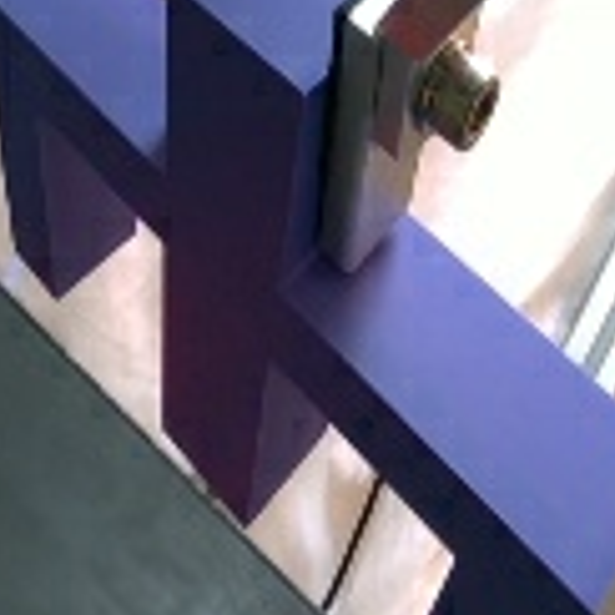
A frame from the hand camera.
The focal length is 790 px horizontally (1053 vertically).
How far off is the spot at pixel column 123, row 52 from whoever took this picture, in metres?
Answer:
approximately 0.168m
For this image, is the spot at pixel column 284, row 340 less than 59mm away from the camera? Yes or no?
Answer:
no
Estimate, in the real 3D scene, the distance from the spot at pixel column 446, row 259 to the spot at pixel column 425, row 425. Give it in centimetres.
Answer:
approximately 2.9cm
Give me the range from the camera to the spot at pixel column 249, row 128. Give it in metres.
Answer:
approximately 0.127m
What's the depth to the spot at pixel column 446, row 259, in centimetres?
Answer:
approximately 15.0cm
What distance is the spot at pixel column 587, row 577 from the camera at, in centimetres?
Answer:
approximately 12.4cm
